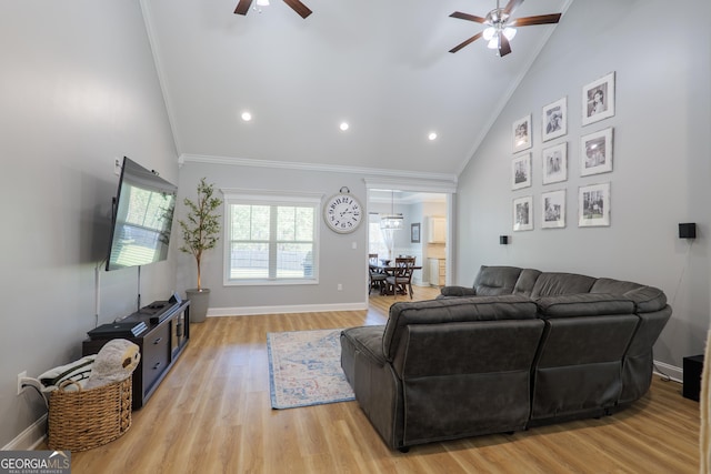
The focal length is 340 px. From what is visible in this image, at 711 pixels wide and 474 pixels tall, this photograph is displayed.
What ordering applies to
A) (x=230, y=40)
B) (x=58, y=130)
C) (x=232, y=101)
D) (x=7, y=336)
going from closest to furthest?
(x=7, y=336), (x=58, y=130), (x=230, y=40), (x=232, y=101)

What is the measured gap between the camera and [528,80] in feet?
16.3

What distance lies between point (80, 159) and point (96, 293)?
1.08m

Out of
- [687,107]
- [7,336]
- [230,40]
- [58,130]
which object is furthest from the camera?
[230,40]

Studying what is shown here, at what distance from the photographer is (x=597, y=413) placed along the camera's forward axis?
95.4 inches

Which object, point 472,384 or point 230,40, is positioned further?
point 230,40

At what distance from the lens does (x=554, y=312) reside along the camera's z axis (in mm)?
2111

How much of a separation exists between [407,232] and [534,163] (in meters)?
5.77

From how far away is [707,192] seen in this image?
9.61 ft

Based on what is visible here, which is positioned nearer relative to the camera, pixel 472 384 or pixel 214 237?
pixel 472 384

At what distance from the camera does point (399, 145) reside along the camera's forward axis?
5.89 m

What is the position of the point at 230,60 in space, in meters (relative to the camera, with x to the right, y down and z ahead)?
(-1.57, -2.22, 4.30)

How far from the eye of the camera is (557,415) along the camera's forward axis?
2285mm

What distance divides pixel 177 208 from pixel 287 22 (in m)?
3.16

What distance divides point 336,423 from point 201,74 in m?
4.37

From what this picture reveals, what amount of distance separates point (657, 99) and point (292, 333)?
4.72 m

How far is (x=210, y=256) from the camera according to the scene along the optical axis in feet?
18.1

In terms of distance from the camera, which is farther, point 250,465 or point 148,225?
point 148,225

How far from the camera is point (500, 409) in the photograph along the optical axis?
2.12 m

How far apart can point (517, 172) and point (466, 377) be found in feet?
13.1

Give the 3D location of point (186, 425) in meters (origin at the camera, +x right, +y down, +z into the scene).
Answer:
(-1.15, 1.28, 2.31)

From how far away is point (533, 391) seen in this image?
2207 millimetres

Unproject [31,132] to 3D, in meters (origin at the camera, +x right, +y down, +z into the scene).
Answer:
(-1.94, -0.63, 2.05)
